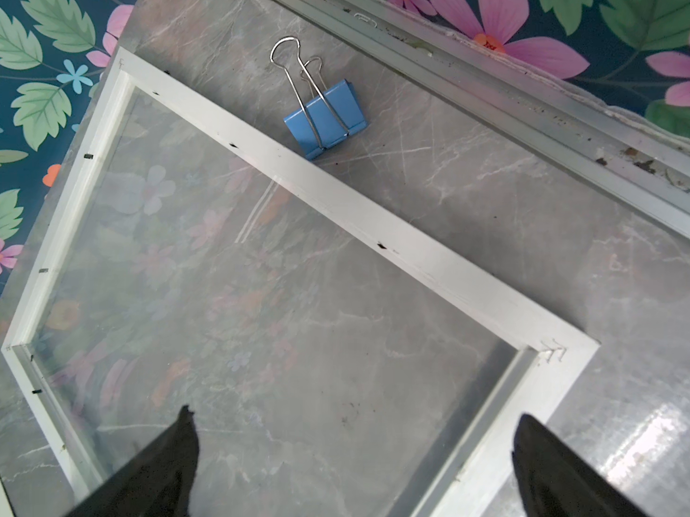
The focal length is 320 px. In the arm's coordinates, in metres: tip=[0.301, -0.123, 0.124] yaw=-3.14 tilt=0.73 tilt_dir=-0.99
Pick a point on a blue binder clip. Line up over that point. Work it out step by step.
Blue binder clip: pixel (328, 118)
Going straight down, the gripper lands at: (430, 361)
Gap right in the picture ≈ -0.061 m
Gap up in the picture ≈ 0.151 m
Picture right, in the arm's axes = (cos(yaw), sin(yaw)) = (cos(-3.14), sin(-3.14)) = (-1.000, -0.002)
Picture up, in the arm's axes = (-sin(yaw), cos(yaw)) = (0.002, -1.000)
Move = gap right * picture right + gap up * picture up = -0.061 * (-1.000, -0.002) + 0.151 * (0.002, -1.000) = (0.061, -0.151) m
Goal = tip + move = (0.301, -0.123) + (0.061, -0.151) = (0.362, -0.274) m
Length of the move = sqrt(0.061^2 + (-0.151)^2) = 0.163 m
Lined up before the move (within 0.02 m)? 0.163 >= 0.02, so no
